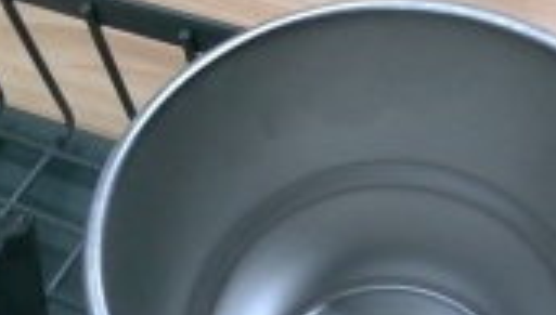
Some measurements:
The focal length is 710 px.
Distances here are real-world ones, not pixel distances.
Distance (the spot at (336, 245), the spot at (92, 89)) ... 18.4 cm.
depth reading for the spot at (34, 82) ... 30.3 cm.
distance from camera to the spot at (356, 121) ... 12.9 cm.
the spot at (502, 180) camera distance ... 12.4 cm.
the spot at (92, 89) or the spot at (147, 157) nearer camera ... The spot at (147, 157).
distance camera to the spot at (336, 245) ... 14.3 cm.
